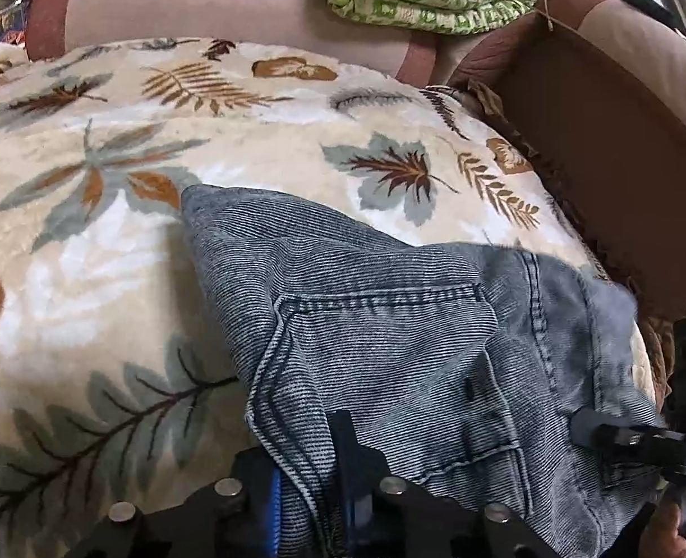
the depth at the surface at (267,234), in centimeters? 15.6cm.
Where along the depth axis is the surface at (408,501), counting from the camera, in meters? 0.068m.
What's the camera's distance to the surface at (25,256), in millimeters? 134mm.
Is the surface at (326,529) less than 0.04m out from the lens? No.
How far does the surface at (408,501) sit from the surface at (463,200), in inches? 13.2in.
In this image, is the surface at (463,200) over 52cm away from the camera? No.
